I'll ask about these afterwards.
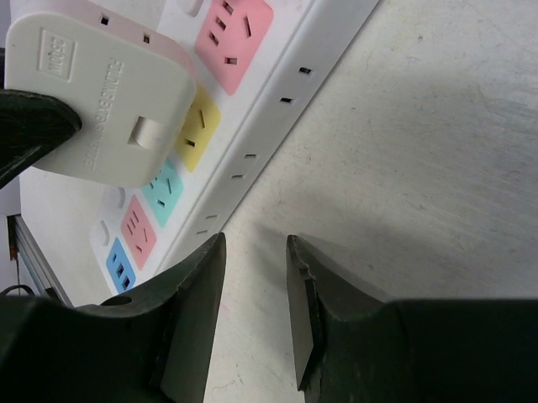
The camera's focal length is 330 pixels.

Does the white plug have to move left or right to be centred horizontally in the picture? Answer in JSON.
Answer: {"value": "right"}
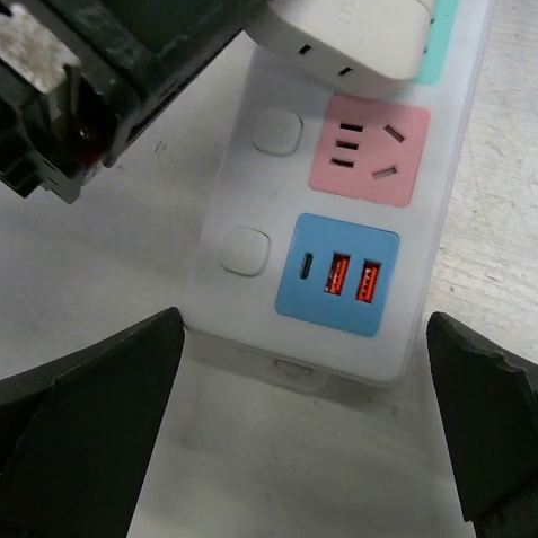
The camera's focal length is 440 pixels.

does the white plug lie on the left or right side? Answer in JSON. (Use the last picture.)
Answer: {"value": "right"}
